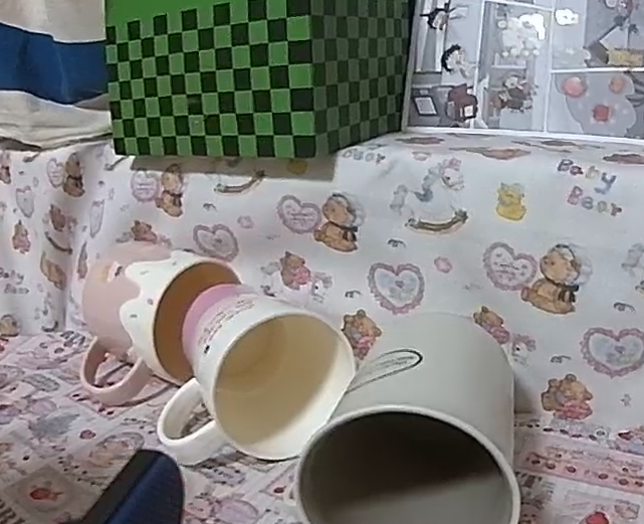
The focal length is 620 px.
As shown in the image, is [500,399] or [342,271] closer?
[500,399]

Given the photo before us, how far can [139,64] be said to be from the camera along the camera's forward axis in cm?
38.5

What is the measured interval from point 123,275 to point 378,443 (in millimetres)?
197

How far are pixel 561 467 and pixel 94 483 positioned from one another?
0.240 m

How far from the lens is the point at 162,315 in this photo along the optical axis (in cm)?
36.0

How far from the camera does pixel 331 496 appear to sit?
242 millimetres

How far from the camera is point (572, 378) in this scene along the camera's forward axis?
0.313 m

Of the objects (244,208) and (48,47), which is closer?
(244,208)

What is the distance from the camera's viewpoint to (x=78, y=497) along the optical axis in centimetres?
28.0

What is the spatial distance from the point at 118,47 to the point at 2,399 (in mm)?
247

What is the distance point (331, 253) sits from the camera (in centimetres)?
37.7

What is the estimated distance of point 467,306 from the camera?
337 millimetres

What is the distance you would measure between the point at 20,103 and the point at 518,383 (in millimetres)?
472

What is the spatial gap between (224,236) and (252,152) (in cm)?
7.4

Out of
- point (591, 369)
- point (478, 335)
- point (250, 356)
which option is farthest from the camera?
point (250, 356)

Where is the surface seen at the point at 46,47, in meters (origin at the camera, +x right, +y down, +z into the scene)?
(-0.260, -0.192, 0.503)

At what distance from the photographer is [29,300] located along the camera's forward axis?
0.583 meters

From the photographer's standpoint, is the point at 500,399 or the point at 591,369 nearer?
the point at 500,399

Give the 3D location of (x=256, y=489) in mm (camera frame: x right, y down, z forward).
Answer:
(-35, 110, 287)

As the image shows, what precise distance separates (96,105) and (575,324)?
0.437 meters

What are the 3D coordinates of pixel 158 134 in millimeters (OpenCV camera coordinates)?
(-111, -83, 395)

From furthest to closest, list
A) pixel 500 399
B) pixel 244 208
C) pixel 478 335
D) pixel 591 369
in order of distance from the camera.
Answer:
1. pixel 244 208
2. pixel 591 369
3. pixel 478 335
4. pixel 500 399

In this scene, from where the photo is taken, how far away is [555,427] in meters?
0.318
